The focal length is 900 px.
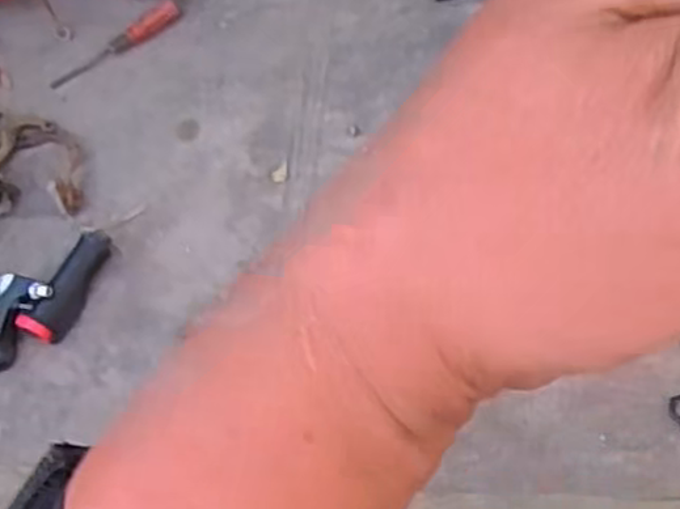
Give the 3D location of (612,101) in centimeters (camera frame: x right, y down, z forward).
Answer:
(3.8, -2.2, 12.4)

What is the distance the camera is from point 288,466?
0.15 meters

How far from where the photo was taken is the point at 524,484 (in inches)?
27.75

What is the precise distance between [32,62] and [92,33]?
0.06m

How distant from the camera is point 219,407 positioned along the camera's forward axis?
0.15m

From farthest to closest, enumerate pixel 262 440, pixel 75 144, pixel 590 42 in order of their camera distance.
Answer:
1. pixel 75 144
2. pixel 262 440
3. pixel 590 42

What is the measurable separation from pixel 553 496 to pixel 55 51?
2.028 ft

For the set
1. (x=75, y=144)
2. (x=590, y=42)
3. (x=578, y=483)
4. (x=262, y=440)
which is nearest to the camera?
(x=590, y=42)

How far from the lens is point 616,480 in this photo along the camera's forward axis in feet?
2.29

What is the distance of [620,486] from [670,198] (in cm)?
63.1

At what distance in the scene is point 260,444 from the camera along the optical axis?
152 mm

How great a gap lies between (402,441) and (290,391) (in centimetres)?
2.4

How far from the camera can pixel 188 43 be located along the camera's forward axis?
2.916ft

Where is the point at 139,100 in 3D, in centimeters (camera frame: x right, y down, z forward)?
(-18.8, -14.6, 86.4)

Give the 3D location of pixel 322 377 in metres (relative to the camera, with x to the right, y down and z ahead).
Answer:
(-0.003, 0.021, 0.150)

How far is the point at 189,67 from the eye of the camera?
88.2cm

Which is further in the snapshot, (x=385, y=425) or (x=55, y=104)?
(x=55, y=104)

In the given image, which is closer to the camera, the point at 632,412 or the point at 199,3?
the point at 632,412

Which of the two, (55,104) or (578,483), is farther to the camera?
(55,104)

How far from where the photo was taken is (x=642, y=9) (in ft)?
0.41

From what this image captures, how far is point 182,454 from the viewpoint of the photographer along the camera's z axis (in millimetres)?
153

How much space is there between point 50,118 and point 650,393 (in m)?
0.60

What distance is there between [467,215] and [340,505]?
5.8 cm
